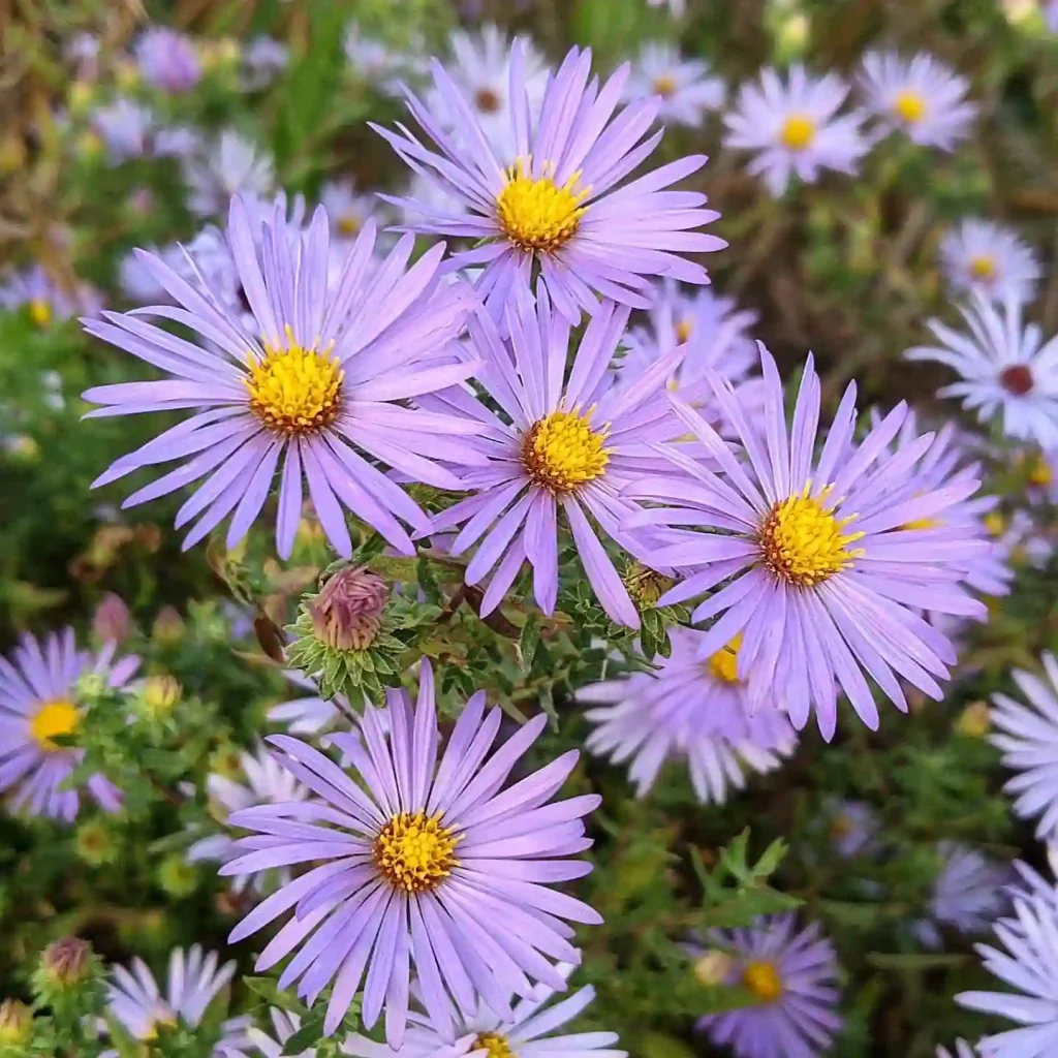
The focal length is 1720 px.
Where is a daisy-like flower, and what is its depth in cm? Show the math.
Location: (298, 385)
Endpoints: (91, 413), (472, 363)
Span in pixels = √((472 - 91)² + (413 - 363)²) = 384 px
True span ≈ 3.5 cm
Distance from the camera = focal length × true span / span in pixels = 1720 × 3.5 / 384 = 15.7 cm
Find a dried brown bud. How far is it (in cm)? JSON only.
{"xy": [349, 610], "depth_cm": 15.0}
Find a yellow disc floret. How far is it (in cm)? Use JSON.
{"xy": [806, 539], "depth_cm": 16.4}
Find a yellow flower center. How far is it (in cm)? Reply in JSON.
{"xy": [294, 389], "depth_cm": 15.9}
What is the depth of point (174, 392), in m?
0.153
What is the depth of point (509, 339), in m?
0.161
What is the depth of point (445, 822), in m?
0.165
